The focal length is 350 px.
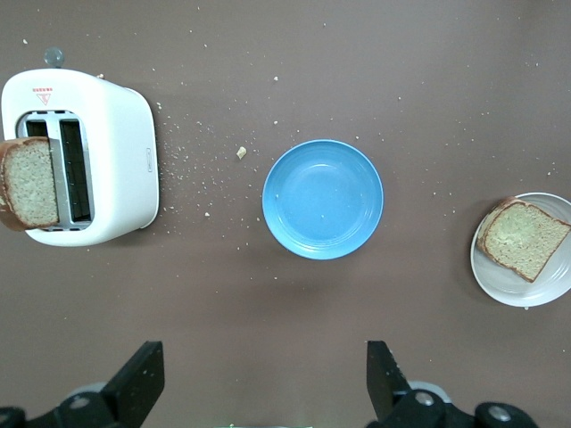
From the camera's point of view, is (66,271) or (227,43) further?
(66,271)

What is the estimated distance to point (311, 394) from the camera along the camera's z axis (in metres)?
0.651

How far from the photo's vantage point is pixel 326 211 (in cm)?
58.6

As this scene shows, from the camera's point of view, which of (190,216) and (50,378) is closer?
(190,216)

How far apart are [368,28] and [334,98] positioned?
118mm

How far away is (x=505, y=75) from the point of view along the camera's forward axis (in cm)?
55.0

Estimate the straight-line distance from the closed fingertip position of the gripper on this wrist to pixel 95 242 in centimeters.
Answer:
37.7

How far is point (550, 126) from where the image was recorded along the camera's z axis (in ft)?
1.842

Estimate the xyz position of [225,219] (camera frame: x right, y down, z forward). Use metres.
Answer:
(-0.109, 0.004, 0.599)

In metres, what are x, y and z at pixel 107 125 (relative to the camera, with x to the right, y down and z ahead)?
(-0.227, -0.116, 0.431)

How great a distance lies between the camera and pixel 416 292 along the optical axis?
2.012 ft

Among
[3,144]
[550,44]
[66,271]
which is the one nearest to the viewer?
[3,144]

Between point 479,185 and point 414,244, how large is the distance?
14.7 centimetres

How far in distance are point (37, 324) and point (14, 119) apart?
1.349ft

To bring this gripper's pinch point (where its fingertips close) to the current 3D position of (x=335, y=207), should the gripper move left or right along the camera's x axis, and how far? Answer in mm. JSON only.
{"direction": "right", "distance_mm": 90}

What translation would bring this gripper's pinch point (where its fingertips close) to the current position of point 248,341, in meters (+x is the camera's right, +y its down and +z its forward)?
(-0.063, 0.167, 0.472)

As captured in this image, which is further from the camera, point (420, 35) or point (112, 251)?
point (112, 251)

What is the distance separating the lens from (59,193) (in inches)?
17.17

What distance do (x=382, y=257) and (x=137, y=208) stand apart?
1.335 feet

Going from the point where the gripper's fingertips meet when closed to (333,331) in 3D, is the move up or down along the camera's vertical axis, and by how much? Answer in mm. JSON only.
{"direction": "down", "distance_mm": 145}

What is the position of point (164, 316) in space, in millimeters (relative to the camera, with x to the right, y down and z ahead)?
(-227, 181, 632)

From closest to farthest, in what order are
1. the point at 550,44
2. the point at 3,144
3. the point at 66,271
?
the point at 3,144 → the point at 550,44 → the point at 66,271

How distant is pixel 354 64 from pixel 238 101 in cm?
19.6

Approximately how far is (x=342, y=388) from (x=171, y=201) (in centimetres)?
46.5

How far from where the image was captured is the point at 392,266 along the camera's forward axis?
60.7 cm

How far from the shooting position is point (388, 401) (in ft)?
0.380

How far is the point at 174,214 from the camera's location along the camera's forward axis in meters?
0.599
